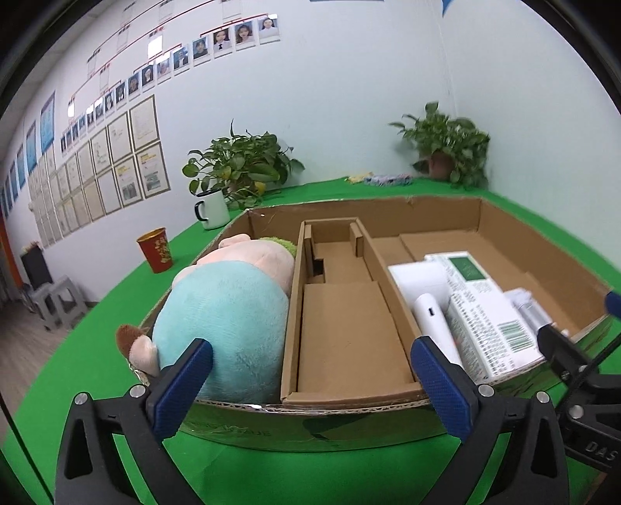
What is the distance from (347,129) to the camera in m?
1.00

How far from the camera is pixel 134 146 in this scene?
104.8 cm

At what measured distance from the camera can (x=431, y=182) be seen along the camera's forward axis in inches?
35.07

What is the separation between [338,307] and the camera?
184 millimetres

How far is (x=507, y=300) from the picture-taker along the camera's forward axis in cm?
16.1

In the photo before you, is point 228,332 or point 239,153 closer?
point 228,332

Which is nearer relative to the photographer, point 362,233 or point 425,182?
point 362,233

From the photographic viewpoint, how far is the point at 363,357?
0.449ft

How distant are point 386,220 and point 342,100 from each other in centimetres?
89.6

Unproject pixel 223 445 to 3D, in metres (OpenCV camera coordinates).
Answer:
(-0.064, 0.131, 0.131)

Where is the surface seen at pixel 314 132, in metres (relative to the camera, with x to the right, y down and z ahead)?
(0.023, -0.654, 1.017)

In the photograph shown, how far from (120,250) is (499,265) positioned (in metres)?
2.08

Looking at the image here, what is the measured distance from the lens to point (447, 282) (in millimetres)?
186

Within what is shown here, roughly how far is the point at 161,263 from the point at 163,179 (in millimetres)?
1057

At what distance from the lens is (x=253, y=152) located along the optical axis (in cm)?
87.0

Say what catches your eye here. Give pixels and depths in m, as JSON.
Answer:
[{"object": "plush toy", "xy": [229, 307], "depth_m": 0.119}, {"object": "mug", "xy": [212, 210], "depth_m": 0.629}]

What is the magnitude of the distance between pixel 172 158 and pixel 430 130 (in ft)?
4.38

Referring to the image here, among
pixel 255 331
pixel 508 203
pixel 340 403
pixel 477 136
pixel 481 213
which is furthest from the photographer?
pixel 477 136
